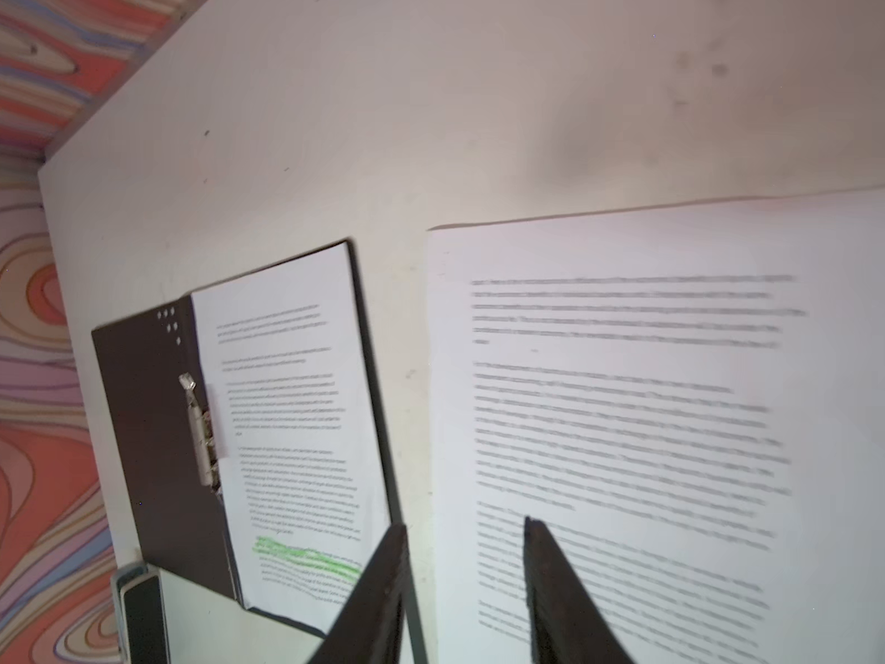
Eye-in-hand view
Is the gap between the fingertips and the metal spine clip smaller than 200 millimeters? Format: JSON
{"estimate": false}
